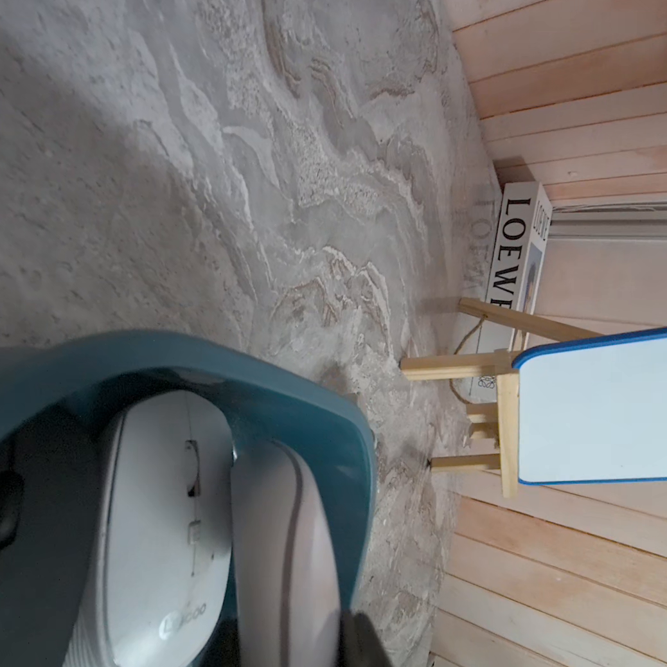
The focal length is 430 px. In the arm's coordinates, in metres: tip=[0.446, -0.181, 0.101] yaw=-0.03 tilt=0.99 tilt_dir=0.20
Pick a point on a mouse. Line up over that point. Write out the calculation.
Mouse: pixel (159, 576)
Going straight down, the gripper lands at: (131, 542)
Offset right in the picture ≈ 0.005 m
Offset up in the picture ≈ -0.013 m
Picture right, in the arm's axes = (cos(yaw), sin(yaw)) = (cos(-0.03), sin(-0.03)) = (1.000, -0.030)
Picture up, in the arm's axes = (-sin(yaw), cos(yaw)) = (0.030, 1.000)
Move = offset right × picture right + offset up × picture up = 0.005 × (1.000, -0.030) + (-0.013) × (0.030, 1.000) = (0.005, -0.013) m
Target = tip + move = (0.446, -0.181) + (0.005, -0.013) = (0.451, -0.194) m
Distance to move = √(0.005² + (-0.013)²) = 0.014 m
Already lined up (within 0.02 m)? 0.014 < 0.02, so yes
